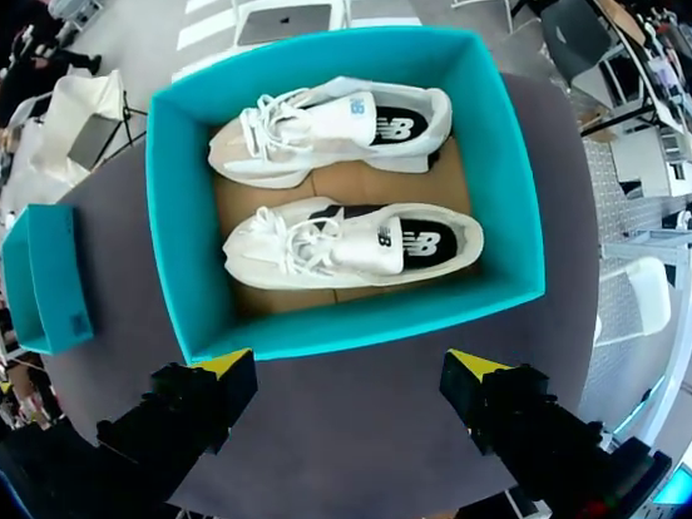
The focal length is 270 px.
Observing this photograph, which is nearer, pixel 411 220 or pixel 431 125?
pixel 431 125

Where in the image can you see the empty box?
(44, 276)

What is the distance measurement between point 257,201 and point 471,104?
304mm

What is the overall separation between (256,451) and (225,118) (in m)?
0.570

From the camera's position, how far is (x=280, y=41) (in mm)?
188

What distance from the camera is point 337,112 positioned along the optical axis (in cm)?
23.2

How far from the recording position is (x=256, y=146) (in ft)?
0.822

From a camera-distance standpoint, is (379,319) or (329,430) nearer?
(379,319)

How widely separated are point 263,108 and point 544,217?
0.438 metres

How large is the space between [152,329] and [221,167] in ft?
1.029

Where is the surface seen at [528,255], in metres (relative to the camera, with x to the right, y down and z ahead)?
(0.187, -0.004, 0.224)

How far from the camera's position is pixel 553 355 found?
365mm

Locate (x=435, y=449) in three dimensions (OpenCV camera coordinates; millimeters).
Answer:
(167, 359, 383)

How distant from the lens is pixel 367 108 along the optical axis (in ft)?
0.747

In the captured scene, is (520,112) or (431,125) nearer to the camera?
(431,125)

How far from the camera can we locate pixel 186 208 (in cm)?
26.2

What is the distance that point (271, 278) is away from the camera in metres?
0.278

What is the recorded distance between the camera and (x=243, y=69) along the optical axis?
21.1cm
